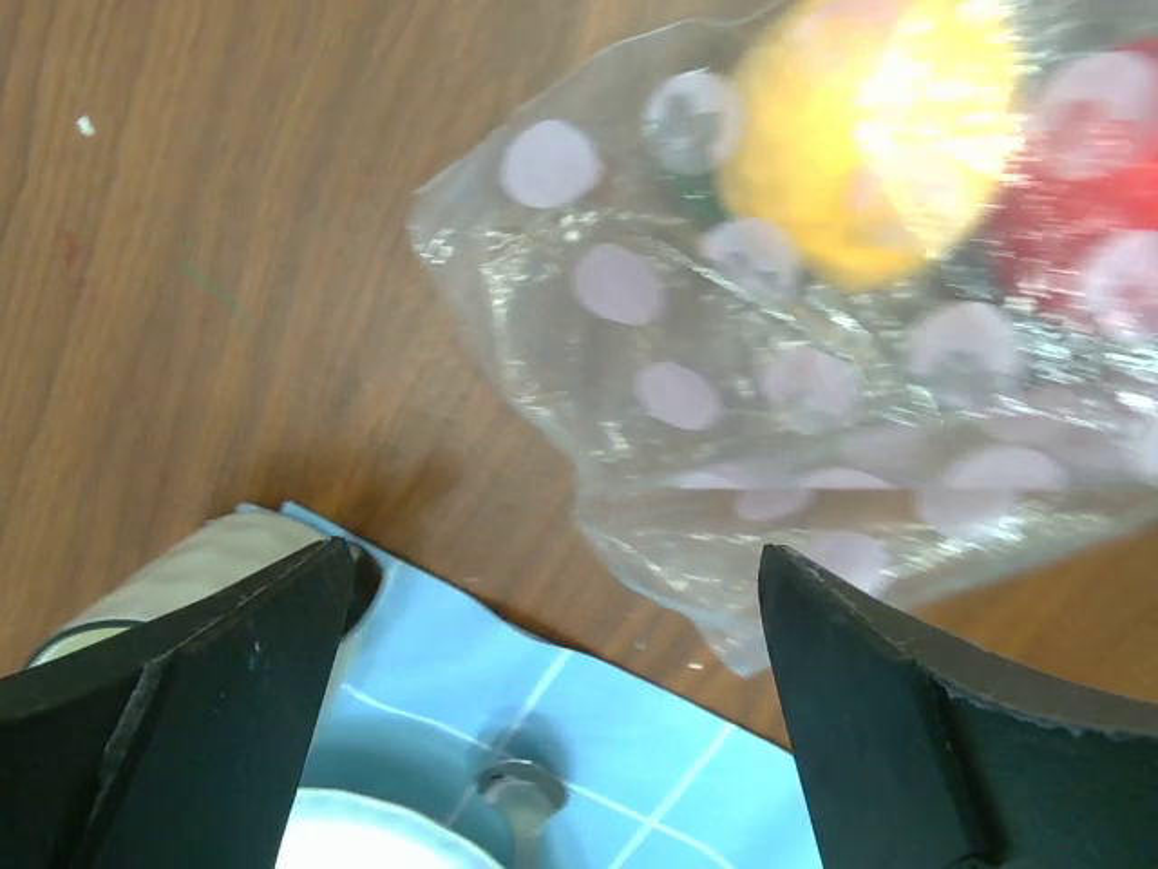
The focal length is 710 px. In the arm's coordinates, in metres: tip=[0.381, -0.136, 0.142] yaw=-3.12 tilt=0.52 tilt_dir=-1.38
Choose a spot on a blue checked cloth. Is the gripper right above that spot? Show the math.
Blue checked cloth: pixel (447, 692)
Where the gripper would land: (595, 400)
Gap right in the picture ≈ -0.065 m
Gap up in the picture ≈ -0.138 m
Picture right, in the arm's axes = (cos(yaw), sin(yaw)) = (cos(-3.12), sin(-3.12)) = (-1.000, -0.022)
Picture up, in the arm's axes = (-sin(yaw), cos(yaw)) = (0.022, -1.000)
Move = gap right × picture right + gap up × picture up = -0.065 × (-1.000, -0.022) + (-0.138) × (0.022, -1.000) = (0.062, 0.139) m
New position = tip + move = (0.381, -0.136) + (0.062, 0.139) = (0.443, 0.003) m
Length of the move = √(0.062² + 0.139²) = 0.152 m
Lined up (within 0.02 m)? 0.152 ≥ 0.02, so no
